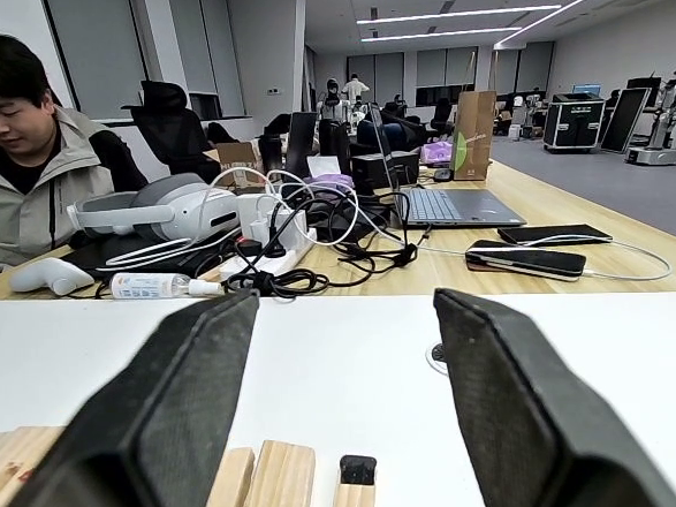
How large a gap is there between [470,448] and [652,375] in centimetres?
33.3

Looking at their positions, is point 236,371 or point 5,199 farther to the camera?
point 5,199

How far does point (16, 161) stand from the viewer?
2.696 ft

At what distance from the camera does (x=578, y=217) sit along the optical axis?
0.73 m

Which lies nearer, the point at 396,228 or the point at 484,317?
the point at 484,317

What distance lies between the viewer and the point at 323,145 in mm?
1098

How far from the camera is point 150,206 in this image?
1.879ft

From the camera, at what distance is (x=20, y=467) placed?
0.709 ft

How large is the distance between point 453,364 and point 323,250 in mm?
553

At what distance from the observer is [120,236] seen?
72.7cm

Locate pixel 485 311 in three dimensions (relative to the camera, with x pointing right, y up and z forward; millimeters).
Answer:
(31, -12, 72)

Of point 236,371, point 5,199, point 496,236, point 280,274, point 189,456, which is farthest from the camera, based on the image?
point 5,199

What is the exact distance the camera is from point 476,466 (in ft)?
0.23

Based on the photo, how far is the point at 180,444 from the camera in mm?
59

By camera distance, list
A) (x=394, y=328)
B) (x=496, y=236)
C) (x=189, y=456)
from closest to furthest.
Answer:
(x=189, y=456) → (x=394, y=328) → (x=496, y=236)

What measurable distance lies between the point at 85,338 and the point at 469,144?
112.6 centimetres

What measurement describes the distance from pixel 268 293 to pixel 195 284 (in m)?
0.10

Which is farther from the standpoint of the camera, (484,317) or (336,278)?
(336,278)

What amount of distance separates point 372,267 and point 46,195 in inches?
30.82

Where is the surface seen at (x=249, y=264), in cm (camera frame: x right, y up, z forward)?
(-12.6, -1.6, 49.8)

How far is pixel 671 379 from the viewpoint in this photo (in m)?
0.28

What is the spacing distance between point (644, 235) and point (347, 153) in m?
0.78

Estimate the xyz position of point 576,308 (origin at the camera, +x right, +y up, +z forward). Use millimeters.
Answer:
(278, -64, 399)
